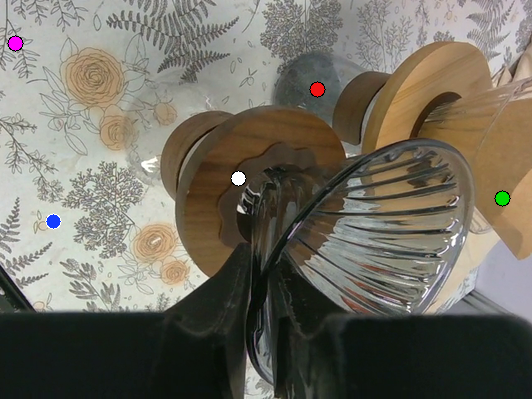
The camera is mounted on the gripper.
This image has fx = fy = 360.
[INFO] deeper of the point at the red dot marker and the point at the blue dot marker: point at the red dot marker
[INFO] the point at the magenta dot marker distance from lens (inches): 8.6
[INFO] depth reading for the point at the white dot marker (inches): 6.6
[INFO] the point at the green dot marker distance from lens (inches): 6.5
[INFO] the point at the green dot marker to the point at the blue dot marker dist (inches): 11.5
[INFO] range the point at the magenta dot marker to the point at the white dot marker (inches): 6.8
